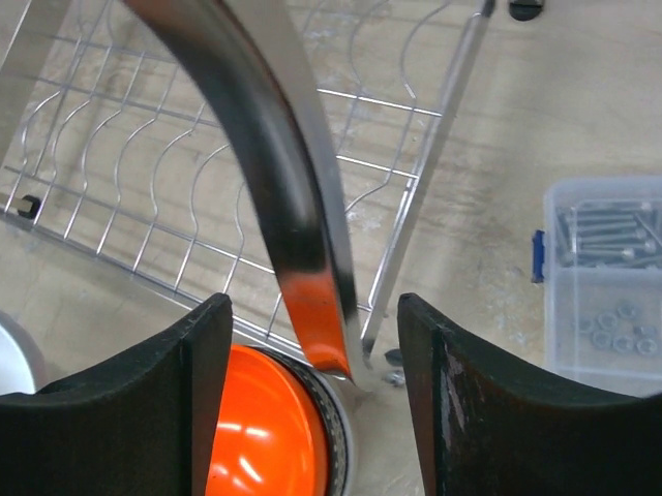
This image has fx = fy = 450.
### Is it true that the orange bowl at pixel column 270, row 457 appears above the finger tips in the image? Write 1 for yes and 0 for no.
0

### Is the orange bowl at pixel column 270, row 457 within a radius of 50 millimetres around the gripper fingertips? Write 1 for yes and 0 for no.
0

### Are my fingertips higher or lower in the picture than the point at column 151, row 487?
higher

